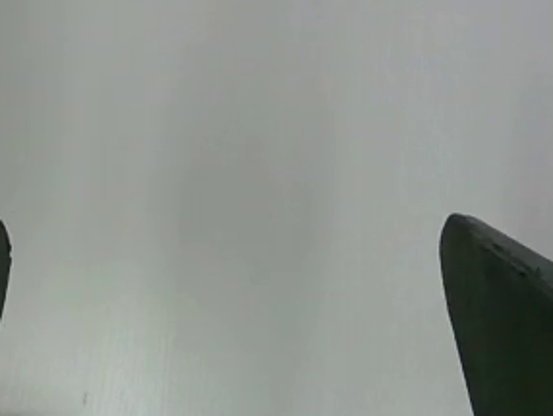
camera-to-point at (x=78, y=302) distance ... 17 in
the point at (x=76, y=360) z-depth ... 17 in
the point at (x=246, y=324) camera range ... 19 in
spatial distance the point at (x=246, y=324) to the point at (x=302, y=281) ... 2 in
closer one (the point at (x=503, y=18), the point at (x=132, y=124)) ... the point at (x=132, y=124)
